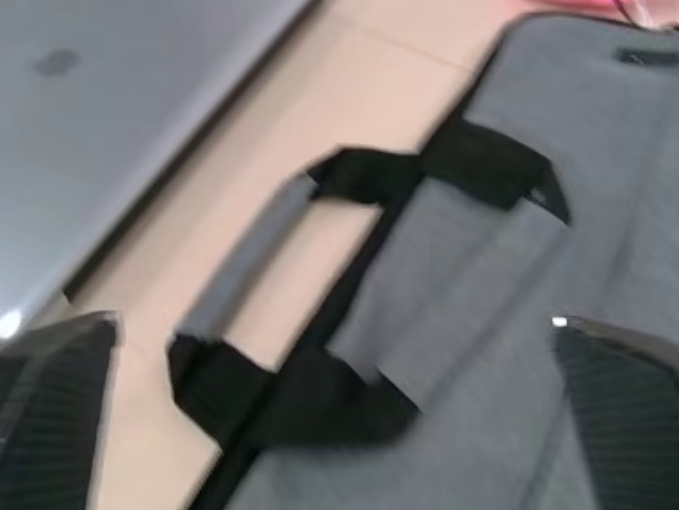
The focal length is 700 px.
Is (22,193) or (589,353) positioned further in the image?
(22,193)

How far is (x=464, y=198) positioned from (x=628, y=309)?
7.7cm

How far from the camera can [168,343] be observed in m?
0.271

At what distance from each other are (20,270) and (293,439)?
147mm

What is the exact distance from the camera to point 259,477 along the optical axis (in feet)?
0.688

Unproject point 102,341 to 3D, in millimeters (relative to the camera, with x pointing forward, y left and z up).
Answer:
(96, 34, -12)

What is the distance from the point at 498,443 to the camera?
213 millimetres

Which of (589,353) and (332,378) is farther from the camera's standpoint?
(332,378)

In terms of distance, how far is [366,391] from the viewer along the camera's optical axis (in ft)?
0.743

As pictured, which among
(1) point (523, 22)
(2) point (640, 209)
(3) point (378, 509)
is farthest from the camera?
(1) point (523, 22)

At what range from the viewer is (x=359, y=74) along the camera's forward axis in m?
0.381

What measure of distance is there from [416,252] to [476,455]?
0.083 m

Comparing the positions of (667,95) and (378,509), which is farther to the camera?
(667,95)

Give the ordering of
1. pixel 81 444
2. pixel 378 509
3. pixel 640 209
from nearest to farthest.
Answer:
pixel 81 444, pixel 378 509, pixel 640 209

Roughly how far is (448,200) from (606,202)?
0.195ft

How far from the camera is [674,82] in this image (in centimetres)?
32.5

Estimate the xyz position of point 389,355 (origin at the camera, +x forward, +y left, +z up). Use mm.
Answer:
(234, -16, -34)

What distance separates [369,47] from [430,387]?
234 mm

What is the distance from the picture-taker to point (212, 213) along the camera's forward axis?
32.1 cm

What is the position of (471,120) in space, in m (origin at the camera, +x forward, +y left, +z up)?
(0.319, -0.057, 0.059)

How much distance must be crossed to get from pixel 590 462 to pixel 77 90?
0.337 m

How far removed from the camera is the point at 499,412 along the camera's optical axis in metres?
0.219

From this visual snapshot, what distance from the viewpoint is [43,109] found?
0.354 meters
